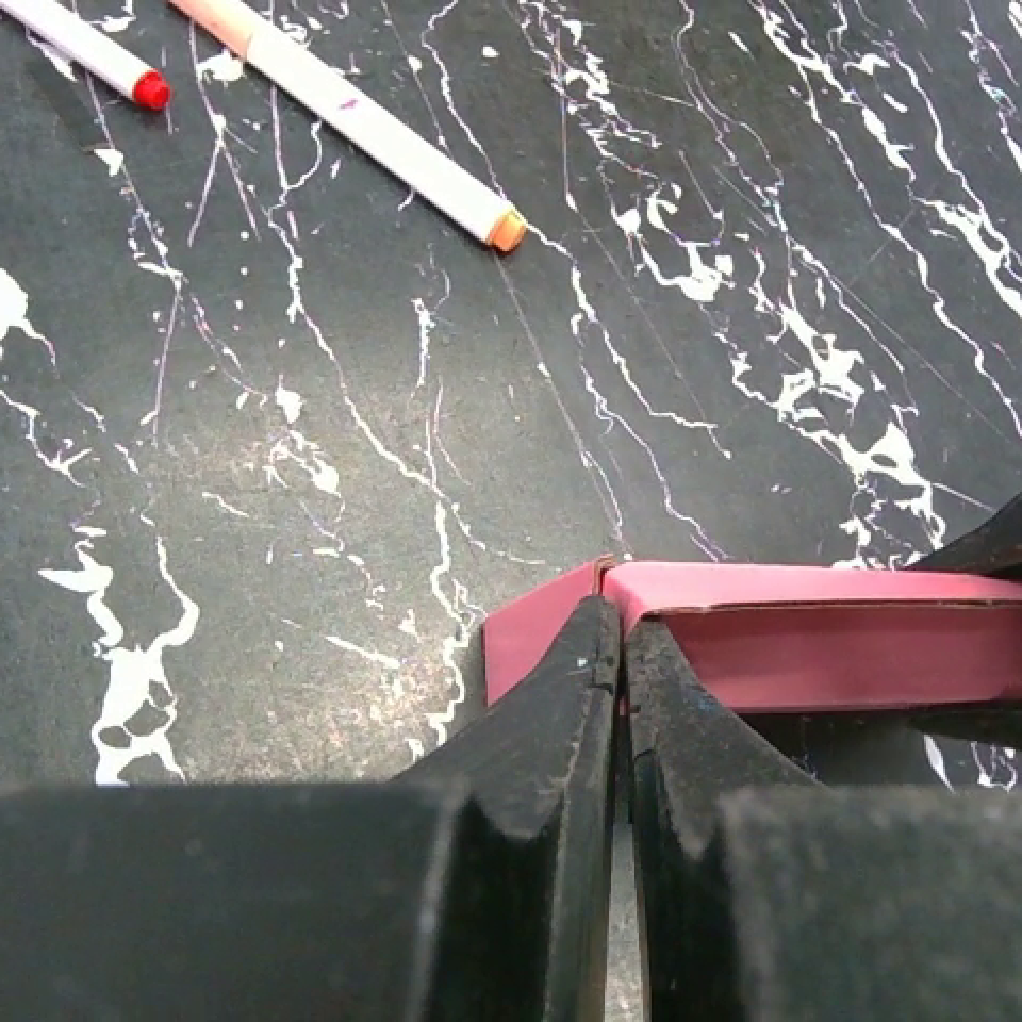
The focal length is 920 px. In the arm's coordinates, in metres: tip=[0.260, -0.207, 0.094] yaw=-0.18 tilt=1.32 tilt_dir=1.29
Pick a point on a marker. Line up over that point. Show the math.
Marker: at (467, 201)
Going straight down, the gripper lands at: (499, 727)
Offset right in the image ≈ -0.021 m
Offset up in the image ≈ 0.146 m
Image right, in the arm's axes = (cos(yaw), sin(yaw)) = (cos(-0.18), sin(-0.18)) = (0.984, -0.179)
Image up, in the arm's axes = (-sin(yaw), cos(yaw)) = (0.179, 0.984)
Move = offset right · image right + offset up · image up = -0.021 · (0.984, -0.179) + 0.146 · (0.179, 0.984) = (0.005, 0.147) m
Target = tip + move = (0.260, -0.207) + (0.005, 0.147) = (0.265, -0.060) m
Distance to move = √(0.005² + 0.147²) = 0.147 m
Lined up before moving (within 0.02 m)? 0.147 ≥ 0.02, so no
